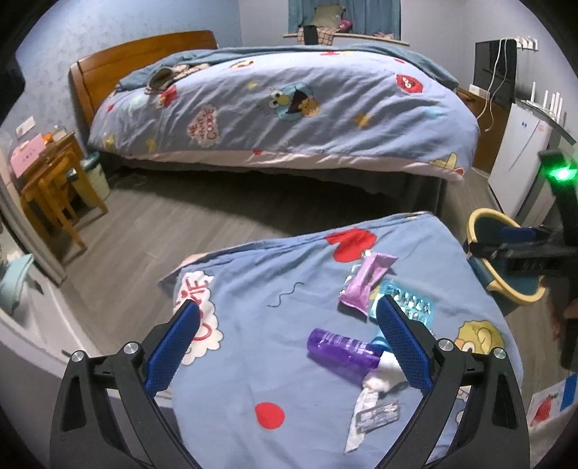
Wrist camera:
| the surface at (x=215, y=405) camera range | 7.9 inches |
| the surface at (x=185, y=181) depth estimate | 38.5 inches |
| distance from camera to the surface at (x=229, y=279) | 12.6 inches |
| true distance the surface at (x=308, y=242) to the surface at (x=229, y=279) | 5.4 inches |
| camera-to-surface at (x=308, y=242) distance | 14.1 inches |
